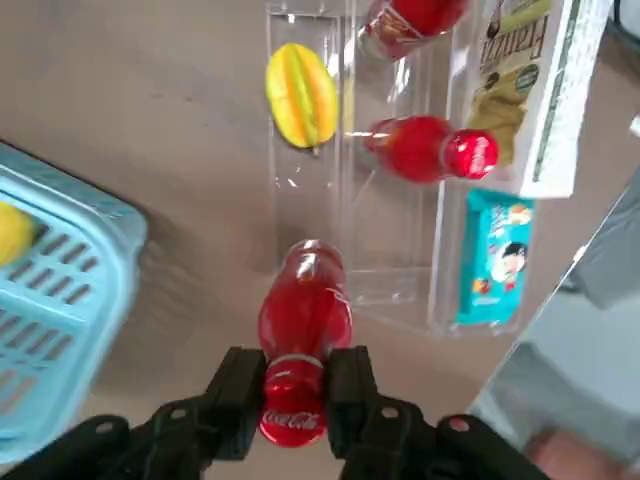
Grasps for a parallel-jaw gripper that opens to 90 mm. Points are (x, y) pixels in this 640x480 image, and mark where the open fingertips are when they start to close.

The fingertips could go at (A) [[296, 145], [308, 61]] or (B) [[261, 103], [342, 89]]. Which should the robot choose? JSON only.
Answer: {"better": "B", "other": "slips"}

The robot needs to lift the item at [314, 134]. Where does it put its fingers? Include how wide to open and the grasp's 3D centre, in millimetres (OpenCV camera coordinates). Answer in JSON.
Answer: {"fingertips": [[259, 99], [344, 97]], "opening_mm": 90, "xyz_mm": [-22, -154, 408]}

